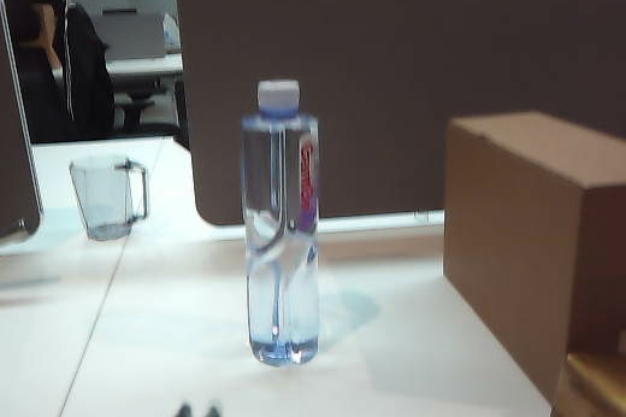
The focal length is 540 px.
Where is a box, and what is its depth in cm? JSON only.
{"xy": [536, 182], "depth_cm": 40.3}
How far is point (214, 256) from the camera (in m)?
0.709
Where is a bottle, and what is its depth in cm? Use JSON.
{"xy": [279, 140], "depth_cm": 41.1}
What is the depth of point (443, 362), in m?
0.471
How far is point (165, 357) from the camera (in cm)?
49.8
